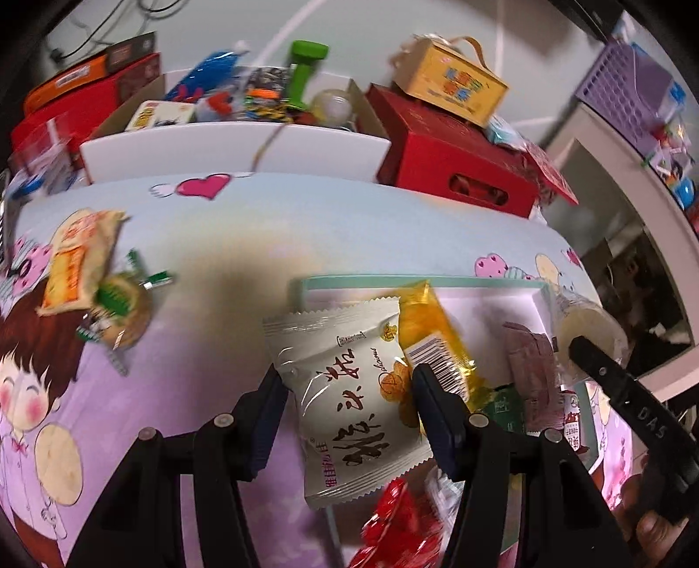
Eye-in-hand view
The camera is separated from the yellow packet at pixel <432, 332> by one hundred fifty-five millimetres.
The yellow carton at pixel <450, 85> sits deeper in the scene than the mauve packet at pixel <529, 362>, by two hundred six millimetres.
Going straight from the mauve packet at pixel <529, 362> to the green-wrapped round snack at pixel <121, 305> covers three hundred fifteen millimetres.
The depth at the white snack packet at pixel <349, 384> is one hundred one millimetres.
In the real scene, the teal-rimmed white tray at pixel <481, 283> and point <170, 292> are separated by two hundred sixty-five millimetres, point to point.
